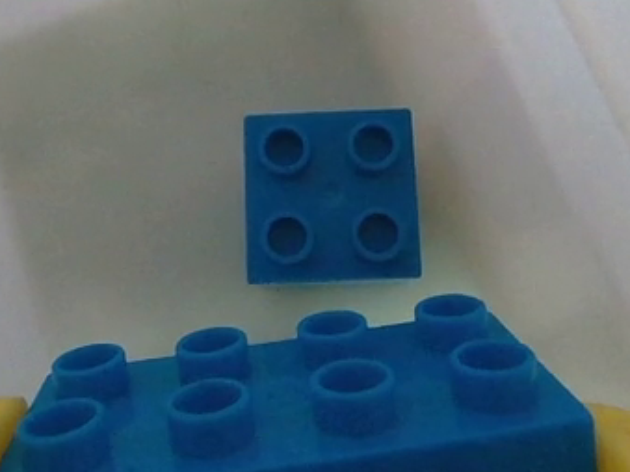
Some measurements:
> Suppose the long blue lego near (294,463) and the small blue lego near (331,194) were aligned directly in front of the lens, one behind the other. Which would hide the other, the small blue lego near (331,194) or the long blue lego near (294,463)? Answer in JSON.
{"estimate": "the long blue lego"}
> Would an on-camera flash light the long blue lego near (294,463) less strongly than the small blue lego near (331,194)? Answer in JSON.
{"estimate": "no"}
